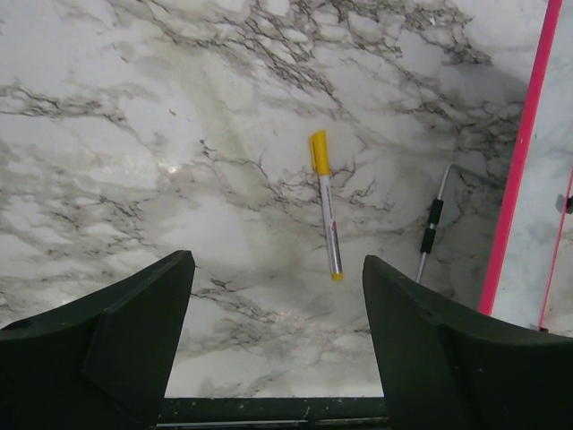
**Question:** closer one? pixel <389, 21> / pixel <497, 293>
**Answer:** pixel <497, 293>

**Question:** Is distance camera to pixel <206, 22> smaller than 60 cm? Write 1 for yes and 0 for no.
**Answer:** 1

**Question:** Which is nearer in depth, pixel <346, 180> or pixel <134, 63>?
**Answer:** pixel <134, 63>

